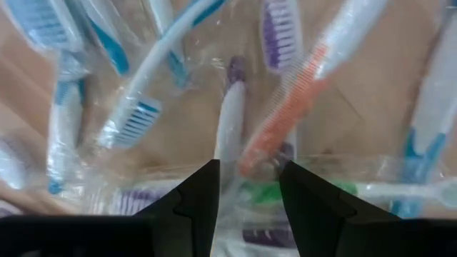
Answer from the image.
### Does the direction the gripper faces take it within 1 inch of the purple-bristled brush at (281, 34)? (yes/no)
no

